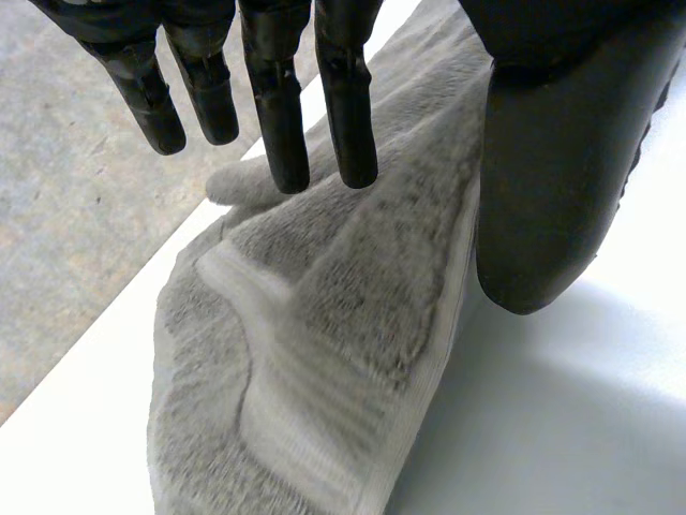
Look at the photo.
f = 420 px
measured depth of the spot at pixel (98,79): 53.3 centimeters
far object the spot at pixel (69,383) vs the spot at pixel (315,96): the spot at pixel (315,96)
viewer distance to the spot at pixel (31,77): 49.8 centimeters
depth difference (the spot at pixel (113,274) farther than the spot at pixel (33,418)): 9.5 centimeters
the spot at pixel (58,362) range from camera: 54.3 centimeters
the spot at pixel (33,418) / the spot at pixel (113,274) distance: 19.2 centimeters
